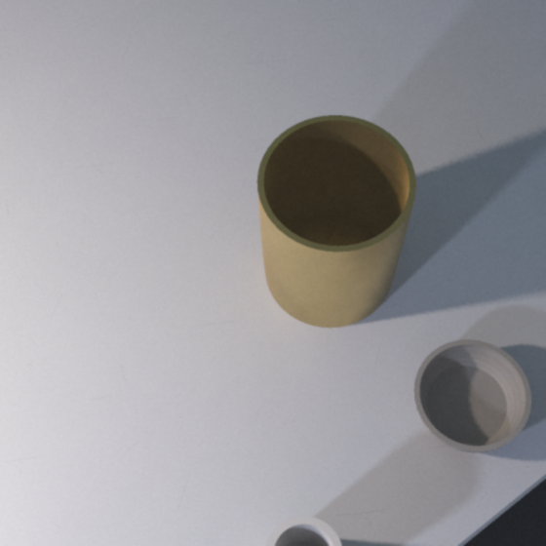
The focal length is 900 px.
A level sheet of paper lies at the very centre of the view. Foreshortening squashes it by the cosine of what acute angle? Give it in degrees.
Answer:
25°
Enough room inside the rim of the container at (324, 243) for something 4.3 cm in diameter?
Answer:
yes
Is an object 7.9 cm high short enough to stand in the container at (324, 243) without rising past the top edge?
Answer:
yes
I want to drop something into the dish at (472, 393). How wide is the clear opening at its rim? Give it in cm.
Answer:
7.0 cm
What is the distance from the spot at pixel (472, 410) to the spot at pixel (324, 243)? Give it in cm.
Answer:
16.2 cm
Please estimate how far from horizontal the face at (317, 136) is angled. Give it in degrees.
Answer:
90°
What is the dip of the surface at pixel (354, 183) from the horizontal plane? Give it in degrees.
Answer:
89°
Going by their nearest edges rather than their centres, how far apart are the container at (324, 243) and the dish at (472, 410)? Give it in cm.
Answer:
5.2 cm
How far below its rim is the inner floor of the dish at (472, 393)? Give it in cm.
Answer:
2.2 cm
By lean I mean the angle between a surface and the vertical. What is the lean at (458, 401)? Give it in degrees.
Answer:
90°
